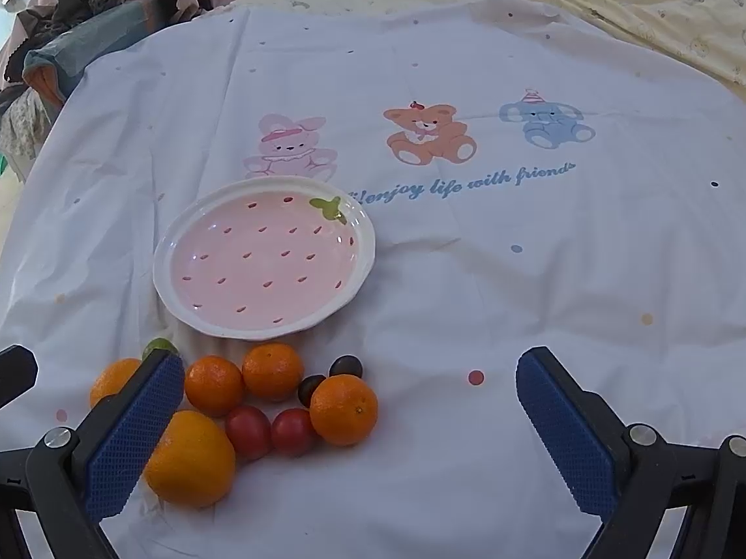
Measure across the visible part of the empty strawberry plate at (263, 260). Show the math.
Actual span ≈ 19.8 cm
Edge pixels: (155, 285), (374, 230)
Span in pixels = sqrt((374 - 155)^2 + (285 - 230)^2) = 226 px
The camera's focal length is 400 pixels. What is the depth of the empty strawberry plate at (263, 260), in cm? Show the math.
Depth = focal length * actual span / span in pixels = 400 * 19.8 / 226 = 35.0 cm
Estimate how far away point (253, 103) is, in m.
0.557
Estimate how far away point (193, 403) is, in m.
0.251
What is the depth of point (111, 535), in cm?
16.9
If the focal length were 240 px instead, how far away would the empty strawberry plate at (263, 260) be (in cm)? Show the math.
Depth = focal length * actual span / span in pixels = 240 * 19.8 / 226 = 21.0 cm
